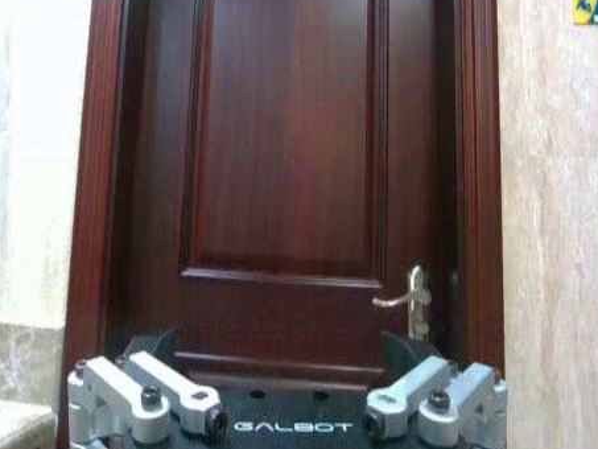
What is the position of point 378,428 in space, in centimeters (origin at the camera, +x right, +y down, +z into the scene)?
(2.2, 4.4, 12.9)

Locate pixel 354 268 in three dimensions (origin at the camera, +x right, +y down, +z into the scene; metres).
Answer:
(0.116, 0.069, 0.936)

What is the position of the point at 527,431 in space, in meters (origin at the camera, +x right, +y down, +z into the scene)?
(0.408, 0.278, 0.829)

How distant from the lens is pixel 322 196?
947 mm

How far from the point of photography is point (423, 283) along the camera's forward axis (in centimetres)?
92.5

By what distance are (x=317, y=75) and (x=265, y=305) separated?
0.40m

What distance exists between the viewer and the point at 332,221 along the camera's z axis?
3.095ft

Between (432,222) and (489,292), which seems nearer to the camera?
(489,292)

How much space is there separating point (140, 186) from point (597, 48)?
3.148 feet

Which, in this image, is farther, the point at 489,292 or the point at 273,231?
the point at 273,231

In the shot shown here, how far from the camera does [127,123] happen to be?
87.9 cm

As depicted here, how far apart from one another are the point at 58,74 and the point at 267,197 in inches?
19.18

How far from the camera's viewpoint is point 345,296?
930 millimetres

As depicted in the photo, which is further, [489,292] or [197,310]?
[197,310]

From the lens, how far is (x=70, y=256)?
80.5 cm

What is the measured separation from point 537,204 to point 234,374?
0.64 metres

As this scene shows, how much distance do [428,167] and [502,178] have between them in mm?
148

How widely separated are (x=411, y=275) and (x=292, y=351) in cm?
27.6

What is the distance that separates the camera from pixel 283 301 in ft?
3.03

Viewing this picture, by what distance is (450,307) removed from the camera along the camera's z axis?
89.0cm

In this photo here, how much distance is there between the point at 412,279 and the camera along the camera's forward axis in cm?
93.0
